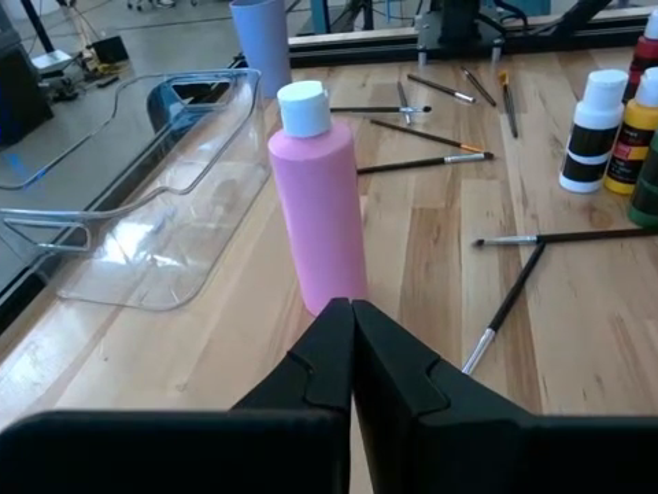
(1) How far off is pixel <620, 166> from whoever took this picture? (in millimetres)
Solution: Pixel <620, 166> sits about 381 millimetres away.
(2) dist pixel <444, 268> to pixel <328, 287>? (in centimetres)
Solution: Around 10.3 centimetres, point to point.
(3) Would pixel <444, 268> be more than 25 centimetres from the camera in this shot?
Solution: yes
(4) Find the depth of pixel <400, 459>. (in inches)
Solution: 2.6 inches or so.
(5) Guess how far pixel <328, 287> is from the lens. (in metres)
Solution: It's 0.305 metres away.
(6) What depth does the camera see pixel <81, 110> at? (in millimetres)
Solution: Its depth is about 3251 millimetres.
